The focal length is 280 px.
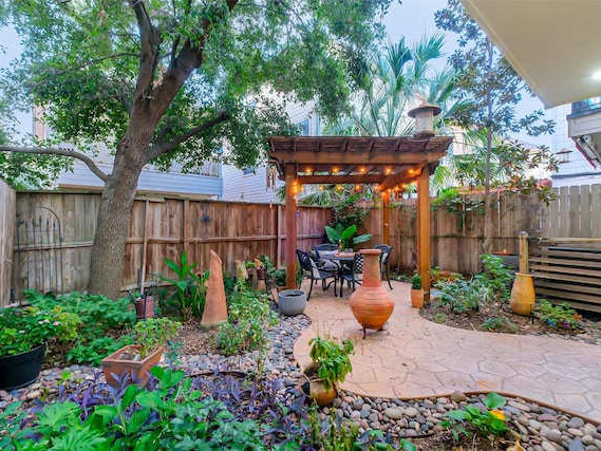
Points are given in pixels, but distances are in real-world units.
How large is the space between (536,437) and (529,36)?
3172 millimetres

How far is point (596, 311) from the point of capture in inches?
145

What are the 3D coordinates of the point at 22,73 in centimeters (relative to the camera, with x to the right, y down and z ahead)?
(-434, -238, 452)

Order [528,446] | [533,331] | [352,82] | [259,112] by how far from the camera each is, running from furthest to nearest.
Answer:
[352,82], [259,112], [533,331], [528,446]

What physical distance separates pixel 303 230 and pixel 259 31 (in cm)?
480

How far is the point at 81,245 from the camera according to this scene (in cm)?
410

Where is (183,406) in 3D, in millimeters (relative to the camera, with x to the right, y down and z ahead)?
(-625, 970, 1514)

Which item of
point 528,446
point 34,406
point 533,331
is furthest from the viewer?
point 533,331

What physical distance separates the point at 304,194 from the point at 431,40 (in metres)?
5.66

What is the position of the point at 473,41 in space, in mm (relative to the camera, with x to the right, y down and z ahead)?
(3545, -3745, 5514)

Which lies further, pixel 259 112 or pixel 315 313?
pixel 259 112

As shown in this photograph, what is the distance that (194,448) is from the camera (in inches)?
51.0

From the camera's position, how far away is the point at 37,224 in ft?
12.3

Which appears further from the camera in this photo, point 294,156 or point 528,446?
point 294,156

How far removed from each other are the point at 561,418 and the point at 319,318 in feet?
9.17

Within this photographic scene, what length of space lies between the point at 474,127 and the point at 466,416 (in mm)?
5799

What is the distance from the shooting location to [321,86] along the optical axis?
5.26m

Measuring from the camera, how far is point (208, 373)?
2690 mm

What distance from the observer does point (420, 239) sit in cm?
482

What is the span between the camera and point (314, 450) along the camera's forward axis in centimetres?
161

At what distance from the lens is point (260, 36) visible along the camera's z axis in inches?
192

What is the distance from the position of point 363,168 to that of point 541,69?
297cm

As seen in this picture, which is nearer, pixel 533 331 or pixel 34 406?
pixel 34 406
